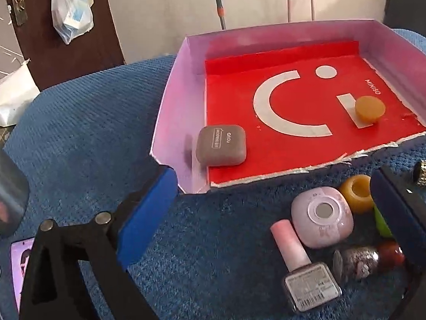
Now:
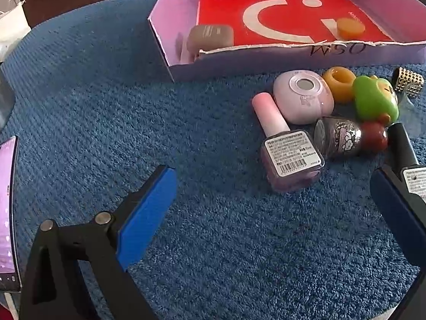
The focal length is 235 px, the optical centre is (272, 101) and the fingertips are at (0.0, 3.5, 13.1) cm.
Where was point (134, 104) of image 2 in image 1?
[151, 223]
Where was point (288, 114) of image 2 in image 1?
[307, 243]
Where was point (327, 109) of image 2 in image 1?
[346, 233]
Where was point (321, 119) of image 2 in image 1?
[339, 247]
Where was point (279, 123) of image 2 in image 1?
[299, 255]
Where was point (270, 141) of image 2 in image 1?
[290, 278]
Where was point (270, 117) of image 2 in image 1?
[290, 251]
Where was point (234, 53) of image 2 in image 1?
[248, 184]
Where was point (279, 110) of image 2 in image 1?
[298, 239]
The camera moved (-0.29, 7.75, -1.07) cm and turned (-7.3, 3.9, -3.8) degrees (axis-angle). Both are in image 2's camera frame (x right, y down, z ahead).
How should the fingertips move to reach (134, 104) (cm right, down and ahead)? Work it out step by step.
In image 1: (151, 223)
Lens distortion: too large to triangulate
Estimated depth ≈ 18.7 cm
Right of the camera ≈ -12.5 cm
Down from the camera ≈ 0.2 cm
From the fingertips = (right, down, depth) - fingertips = (-12.5, 0.2, 18.7) - (0.0, 3.5, 13.1) = (-12.5, -3.3, 5.6) cm
If I closed now, would that point be between the fingertips? no
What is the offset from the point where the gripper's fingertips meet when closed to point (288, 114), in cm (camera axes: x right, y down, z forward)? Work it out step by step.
In image 1: (307, 243)
Lens distortion: too large to triangulate
Estimated depth ≈ 17.5 cm
Right of the camera = (x - centre x) × depth / focal length = (288 - 272) × 17.5 / 235 = 1.2 cm
Down from the camera = (y - centre y) × depth / focal length = (114 - 101) × 17.5 / 235 = 1.0 cm
From the fingertips = (right, down, depth) - fingertips = (1.2, 1.0, 17.5) - (0.0, 3.5, 13.1) = (1.2, -2.5, 4.4) cm
If I closed now, would that point be between the fingertips? no
